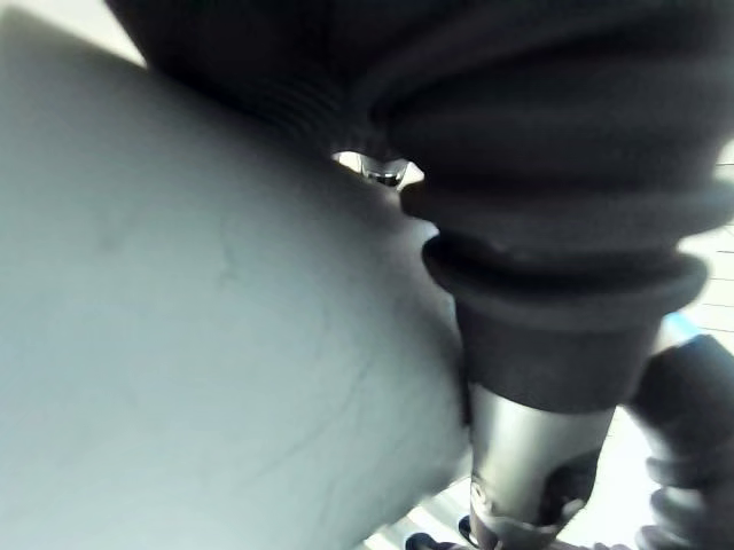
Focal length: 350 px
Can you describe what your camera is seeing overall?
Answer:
A large, pale grey-blue surface fills much of the left side, very close to the camera. To the right is a dark, ribbed part that narrows down to a silver metallic section, with another dark ribbed part at the right edge. The background is very bright, with little detail visible.
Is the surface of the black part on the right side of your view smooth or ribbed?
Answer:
Ribbed, with raised rings
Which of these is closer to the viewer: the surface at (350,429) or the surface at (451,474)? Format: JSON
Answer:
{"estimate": "surface at (350,429)"}
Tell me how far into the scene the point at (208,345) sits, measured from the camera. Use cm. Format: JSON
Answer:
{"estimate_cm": 5.3}
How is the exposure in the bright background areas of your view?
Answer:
The bright background areas are overexposed and washed out to near white.
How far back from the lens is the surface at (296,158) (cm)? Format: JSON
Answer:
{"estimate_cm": 7.1}
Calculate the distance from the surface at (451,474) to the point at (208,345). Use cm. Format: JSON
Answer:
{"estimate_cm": 6.9}
